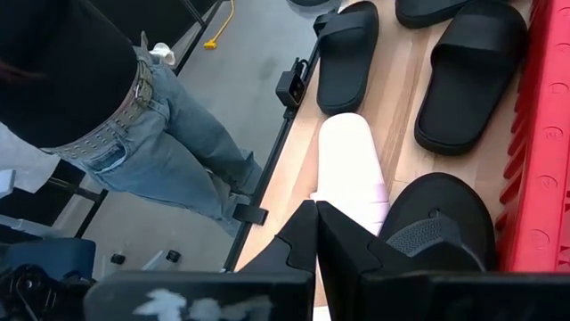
the depth at pixel (372, 35)? Answer in cm. Tell me briefly.
Somewhere near 47.2 centimeters.
Let me know the depth of pixel (306, 162). Answer in cm. Tell me briefly.
Looks like 46.0 centimeters.
In this picture, how far from the camera is pixel (510, 75)? Answer in cm. Tell me briefly.
I'd say 36.3 centimeters.
Relative to the camera, is pixel (297, 166) nearer than pixel (338, 223)? Yes or no?
No.
I'd like the distance from the camera to pixel (392, 157). Answer in cm. Tell me briefly.
About 40.9 centimeters from the camera.
